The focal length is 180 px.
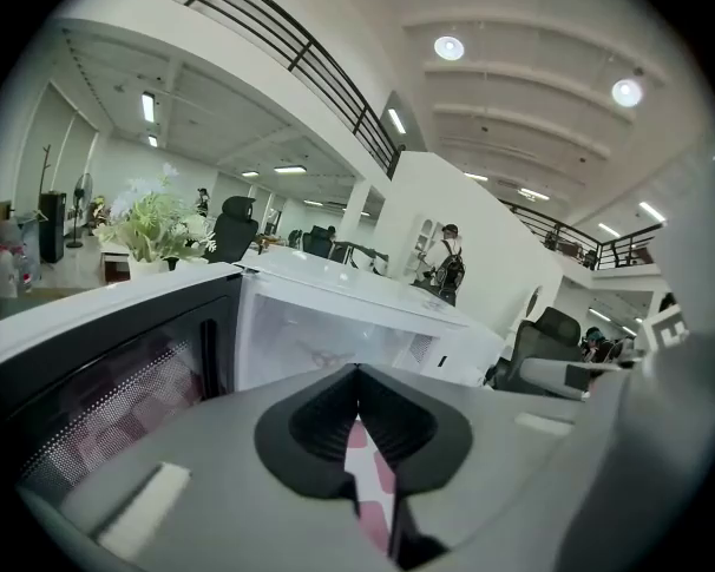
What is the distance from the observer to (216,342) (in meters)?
0.150

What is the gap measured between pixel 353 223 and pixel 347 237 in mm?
274

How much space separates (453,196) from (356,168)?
185.4 cm

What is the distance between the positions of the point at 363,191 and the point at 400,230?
0.987m

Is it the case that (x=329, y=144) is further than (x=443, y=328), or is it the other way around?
(x=329, y=144)

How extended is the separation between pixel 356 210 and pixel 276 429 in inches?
130.01

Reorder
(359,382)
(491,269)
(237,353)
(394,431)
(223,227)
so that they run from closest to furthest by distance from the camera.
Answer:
(394,431), (359,382), (237,353), (223,227), (491,269)

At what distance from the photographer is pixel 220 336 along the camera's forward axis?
0.150m

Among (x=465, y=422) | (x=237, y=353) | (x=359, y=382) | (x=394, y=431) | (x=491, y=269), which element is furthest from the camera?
(x=491, y=269)

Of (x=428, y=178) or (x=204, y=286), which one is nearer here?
(x=204, y=286)

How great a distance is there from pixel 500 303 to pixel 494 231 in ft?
4.346

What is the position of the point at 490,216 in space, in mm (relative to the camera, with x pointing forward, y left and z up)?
(2737, -2440, 1278)

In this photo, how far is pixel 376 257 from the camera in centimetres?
291.5

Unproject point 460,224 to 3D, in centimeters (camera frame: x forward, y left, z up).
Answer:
(291.0, -187.9, 111.7)

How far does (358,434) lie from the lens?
0.257 metres

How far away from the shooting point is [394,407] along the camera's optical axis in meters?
0.074

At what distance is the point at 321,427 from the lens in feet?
0.235

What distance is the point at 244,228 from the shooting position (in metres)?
0.974

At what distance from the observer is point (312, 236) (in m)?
2.332

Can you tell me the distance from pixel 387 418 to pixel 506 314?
3872 mm

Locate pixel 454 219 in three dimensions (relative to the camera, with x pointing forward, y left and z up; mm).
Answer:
(2934, -1777, 1207)

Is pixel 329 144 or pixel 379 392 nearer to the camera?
pixel 379 392

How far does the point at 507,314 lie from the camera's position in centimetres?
275.1
